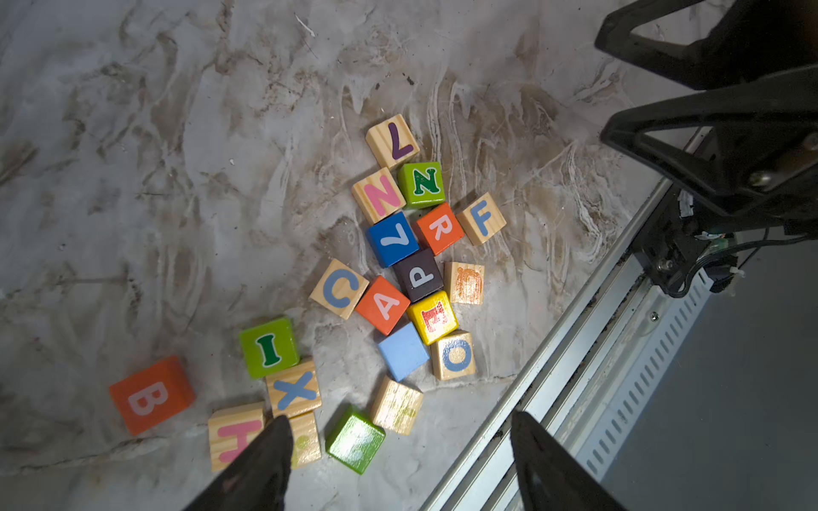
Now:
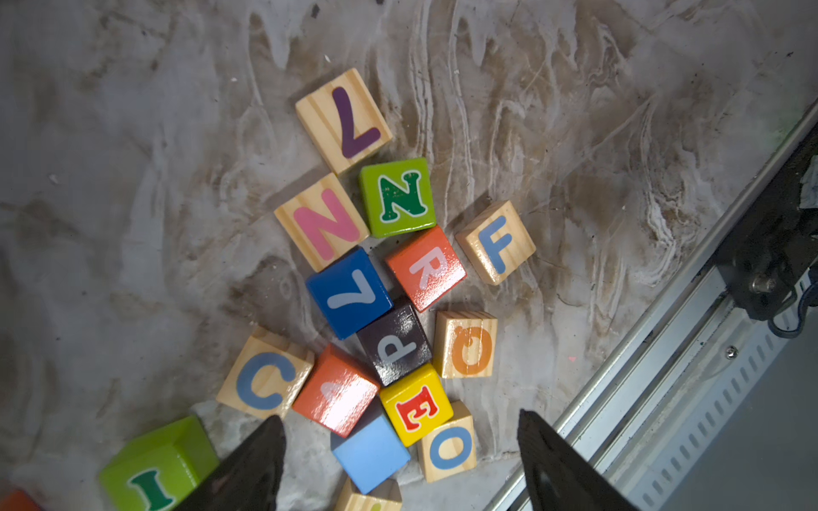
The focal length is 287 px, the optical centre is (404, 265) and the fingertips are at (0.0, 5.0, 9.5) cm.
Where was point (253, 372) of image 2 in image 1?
[334, 281]
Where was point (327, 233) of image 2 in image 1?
[382, 200]
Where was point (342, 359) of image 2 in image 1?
[387, 280]
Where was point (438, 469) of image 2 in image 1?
[448, 370]
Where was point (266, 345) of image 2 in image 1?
[342, 264]
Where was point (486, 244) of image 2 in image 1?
[475, 216]
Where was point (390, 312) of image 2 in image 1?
[417, 252]
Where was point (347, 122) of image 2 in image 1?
[395, 140]
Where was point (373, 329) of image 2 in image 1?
[407, 262]
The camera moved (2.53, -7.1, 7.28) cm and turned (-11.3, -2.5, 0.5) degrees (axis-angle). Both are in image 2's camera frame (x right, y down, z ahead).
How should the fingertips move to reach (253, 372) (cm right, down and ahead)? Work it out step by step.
In image 1: (334, 281)
Lens distortion: small
With the camera's turn undone = (334, 281) rotated by (11.3, 2.5, -0.5) degrees = (347, 225)
Disparity in y = 225 − 372 = -147 px
Pixels from centre = 225 − 265 = -40 px
Depth = (focal length × move down − pixels from centre × move ahead) / disparity = (287 × (-7.1) − (-40) × 7.28) / (-147) = (-2037.7 − (-291.2)) / (-147) = -1746.5 / (-147) = 11.9 cm
Right of the camera ≈ -6.2 cm
Down from the camera ≈ 4.2 cm
From the fingertips = (right, down, depth) − fingertips = (-6.2, 4.2, 11.9) − (0.0, 5.0, 9.5) = (-6.2, -0.8, 2.4) cm
Between the fingers? no
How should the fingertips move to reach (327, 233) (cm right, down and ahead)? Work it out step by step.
In image 1: (382, 200)
Lens distortion: small
With the camera's turn undone = (382, 200) rotated by (11.3, 2.5, -0.5) degrees = (393, 137)
Disparity in y = 137 − 233 = -96 px
Pixels from centre = 137 − 265 = -128 px
Depth = (focal length × move down − pixels from centre × move ahead) / disparity = (287 × (-7.1) − (-128) × 7.28) / (-96) = (-2037.7 − (-931.84)) / (-96) = -1105.86 / (-96) = 11.5 cm
Right of the camera = (x − centre x) × depth / focal length = (327 − 404) × 11.5 / 287 = -3.1 cm
Down from the camera = (y − centre y) × depth / focal length = (233 − 265) × 11.5 / 287 = -1.3 cm
From the fingertips = (right, down, depth) − fingertips = (-3.1, -1.3, 11.5) − (0.0, 5.0, 9.5) = (-3.1, -6.3, 2.0) cm
Between the fingers? no
